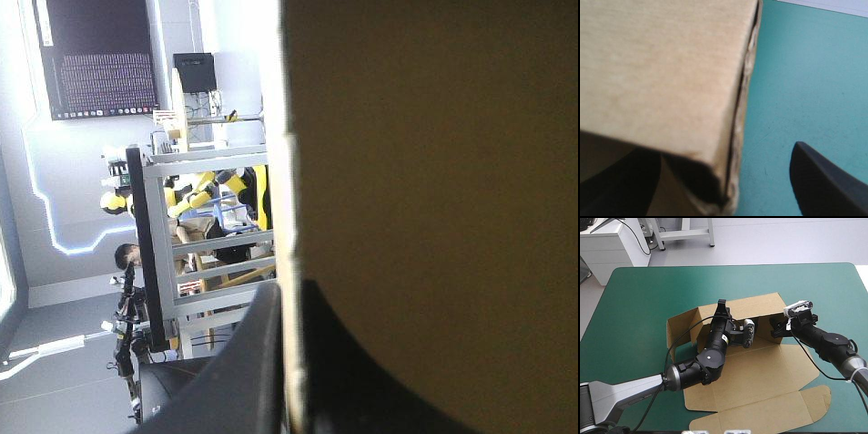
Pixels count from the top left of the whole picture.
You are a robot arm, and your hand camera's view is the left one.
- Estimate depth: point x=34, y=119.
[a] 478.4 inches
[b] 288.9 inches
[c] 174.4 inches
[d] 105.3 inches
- [c]
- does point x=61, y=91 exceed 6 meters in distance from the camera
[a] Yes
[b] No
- [b]
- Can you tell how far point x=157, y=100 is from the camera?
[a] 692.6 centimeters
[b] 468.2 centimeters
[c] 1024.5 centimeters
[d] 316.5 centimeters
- [b]
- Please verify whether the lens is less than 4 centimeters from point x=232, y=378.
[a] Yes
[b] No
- [b]
